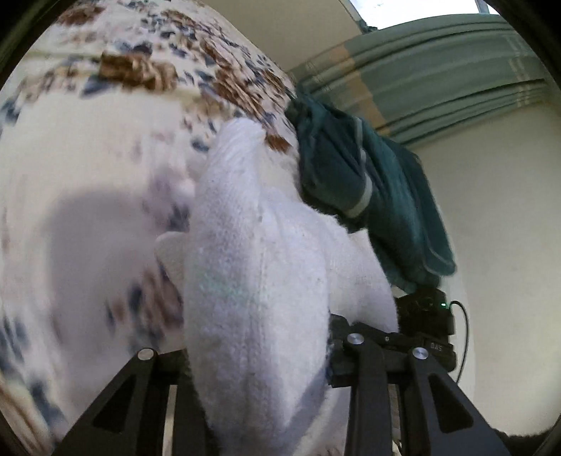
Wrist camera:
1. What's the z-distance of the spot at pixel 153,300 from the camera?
0.185 m from the camera.
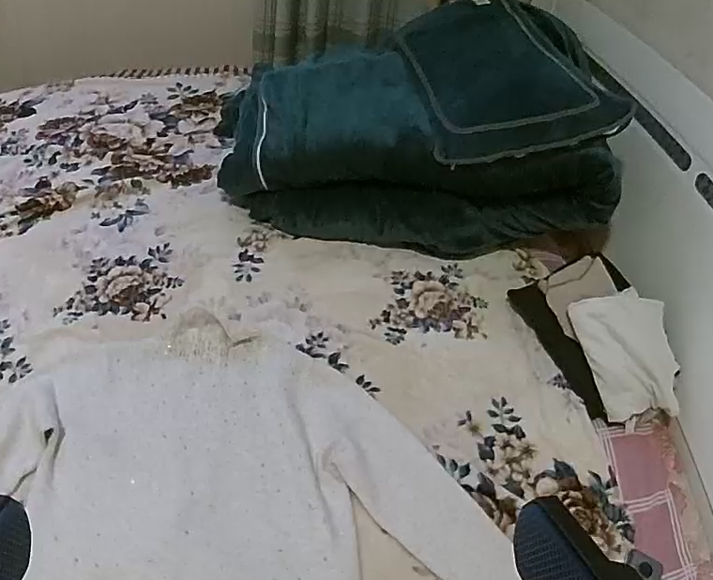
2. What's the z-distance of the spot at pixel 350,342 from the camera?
1.016 m from the camera.
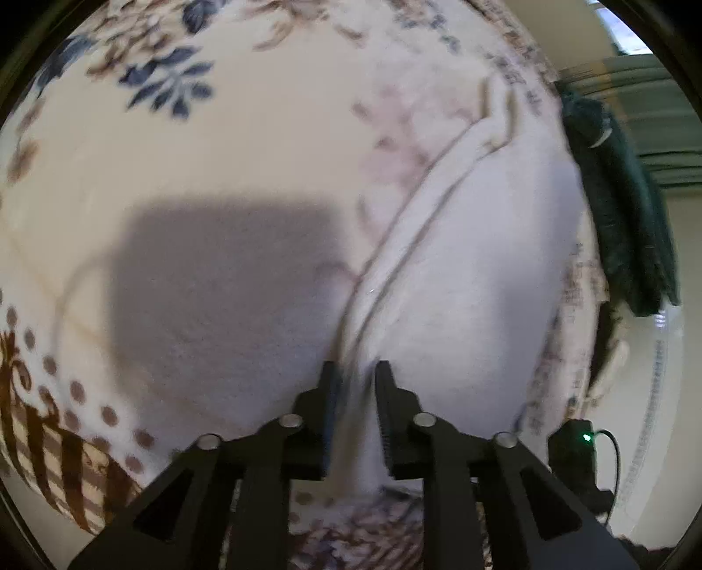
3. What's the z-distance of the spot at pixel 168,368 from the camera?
0.092 m from the camera.
